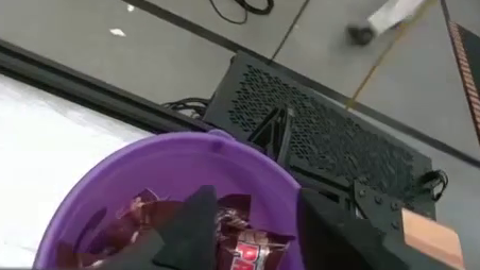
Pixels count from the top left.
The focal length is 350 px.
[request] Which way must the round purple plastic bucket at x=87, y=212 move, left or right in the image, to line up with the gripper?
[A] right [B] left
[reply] [A] right
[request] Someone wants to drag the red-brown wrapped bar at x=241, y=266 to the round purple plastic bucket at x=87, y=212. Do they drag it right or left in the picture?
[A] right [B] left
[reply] [B] left
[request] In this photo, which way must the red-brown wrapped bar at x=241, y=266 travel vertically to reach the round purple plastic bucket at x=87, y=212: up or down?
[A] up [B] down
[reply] [A] up
